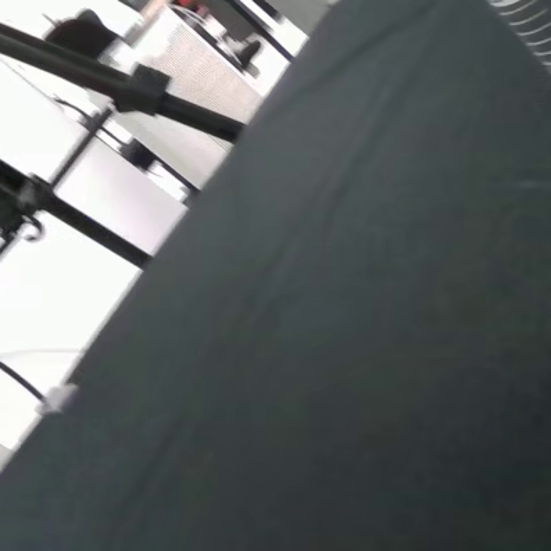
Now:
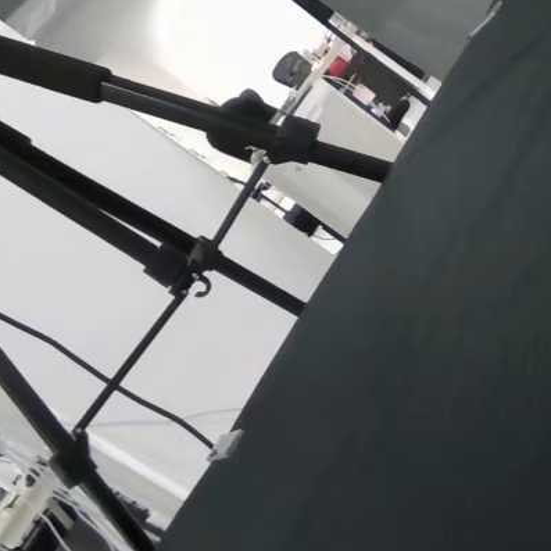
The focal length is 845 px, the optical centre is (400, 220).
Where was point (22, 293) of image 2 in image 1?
out of view
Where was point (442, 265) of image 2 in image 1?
[288, 245]
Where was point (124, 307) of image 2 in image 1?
out of view
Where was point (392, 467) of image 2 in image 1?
[230, 438]
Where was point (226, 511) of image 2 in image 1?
[58, 467]
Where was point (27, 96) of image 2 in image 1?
out of view
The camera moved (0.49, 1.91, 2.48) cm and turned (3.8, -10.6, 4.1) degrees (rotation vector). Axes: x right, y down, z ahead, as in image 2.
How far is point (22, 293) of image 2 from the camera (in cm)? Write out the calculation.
Same point in image 1: out of view, so can't triangulate
Depth ≈ 162.8 cm
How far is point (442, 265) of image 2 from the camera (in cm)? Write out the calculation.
Same point in image 1: (288, 245)
Lens distortion: small
Corrected for the turn = (288, 245) rotated by (-3.8, 10.6, -4.1) degrees = (449, 303)
Shift in y = 303 - 265 = 38 px
Pixels from centre = 303 - 220 = 83 px
Depth = (focal length * move down - pixels from centre * move ahead) / shift = (845 * 1.91 - 83 * 2.48) / 38 = (1613.95 - 205.84) / 38 = 1408.11 / 38 = 37.1 cm
